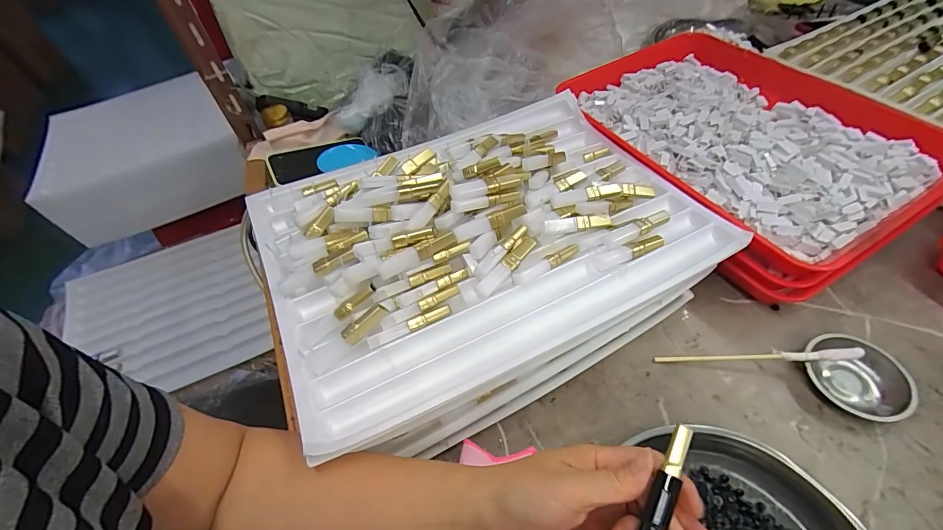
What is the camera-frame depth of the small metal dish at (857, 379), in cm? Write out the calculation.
Edges: (805, 345), (915, 411)
Actual size across the view: about 11.7 cm
Size in pixels = sqrt((915 - 805)^2 + (411 - 345)^2) = 128 px
Focal length: about 400 px
Distance from the camera = focal length * actual size / size in pixels = 400 * 11.7 / 128 = 36.6 cm
